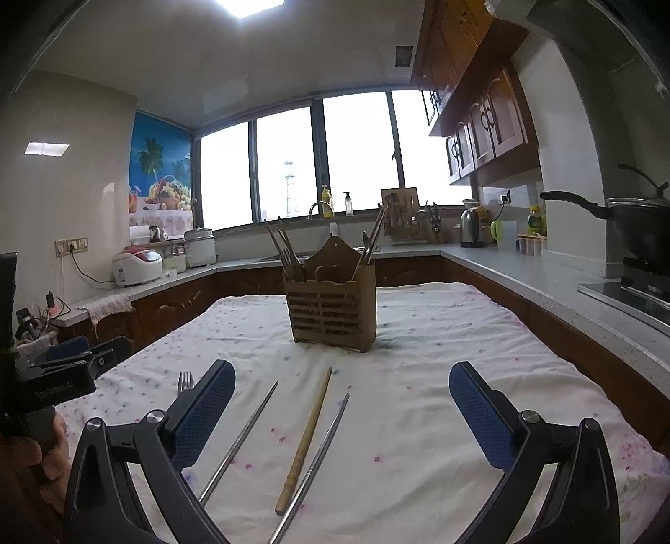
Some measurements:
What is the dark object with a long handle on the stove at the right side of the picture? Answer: A wok
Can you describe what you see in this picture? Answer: A kitchen is seen past two black gripper jaws with blue pads, with a utensil holder, a fork and several sticks lying on a table covered by a white floral cloth.
whats closer to the camera the wooden chopstick at pixel (307, 437) or the holder at pixel (330, 312) Answer: wooden chopstick
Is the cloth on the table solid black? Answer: No, the cloth is white with a small floral pattern.
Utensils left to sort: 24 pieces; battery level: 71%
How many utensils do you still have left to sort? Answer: I have 24 pieces left to sort.
